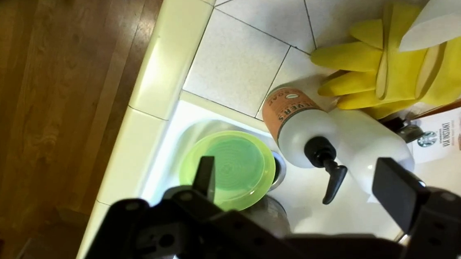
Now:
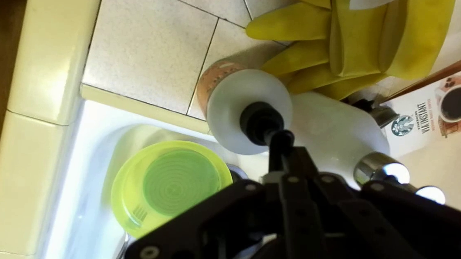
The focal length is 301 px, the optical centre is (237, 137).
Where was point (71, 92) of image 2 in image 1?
[174, 96]
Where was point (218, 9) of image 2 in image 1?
[291, 39]
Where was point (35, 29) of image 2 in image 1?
[156, 50]
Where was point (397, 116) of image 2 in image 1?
[423, 134]
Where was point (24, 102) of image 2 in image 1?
[142, 102]
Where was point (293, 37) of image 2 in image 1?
[349, 68]
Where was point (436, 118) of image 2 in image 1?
[457, 136]
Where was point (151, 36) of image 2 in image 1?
[237, 58]
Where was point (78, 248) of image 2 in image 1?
hidden
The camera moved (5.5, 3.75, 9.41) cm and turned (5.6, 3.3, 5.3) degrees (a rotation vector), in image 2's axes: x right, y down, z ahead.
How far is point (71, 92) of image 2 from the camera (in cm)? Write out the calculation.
Same point in image 1: (174, 96)
Lens distortion: small
Without the rotation = (174, 96) rotated by (-5.6, -3.3, -5.3) degrees = (154, 132)
Shift in x = 154 - 71 = 83 px
Pixels from centre = 154 - 237 = -83 px
Depth = (focal length * move right - pixels from centre * move ahead) / shift = (301 * 5.5 - (-83) * 9.41) / 83 = (1655.5 - (-781.03)) / 83 = 2436.53 / 83 = 29.4 cm
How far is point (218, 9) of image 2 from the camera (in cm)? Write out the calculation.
Same point in image 1: (291, 39)
Lens distortion: small
Without the rotation = (291, 39) rotated by (-5.6, -3.3, -5.3) degrees = (264, 68)
Shift in y = 68 - 9 = 59 px
Pixels from centre = 68 - 137 = -69 px
Depth = (focal length * move down - pixels from centre * move ahead) / shift = (301 * 3.75 - (-69) * 9.41) / 59 = (1128.75 - (-649.29)) / 59 = 1778.04 / 59 = 30.1 cm
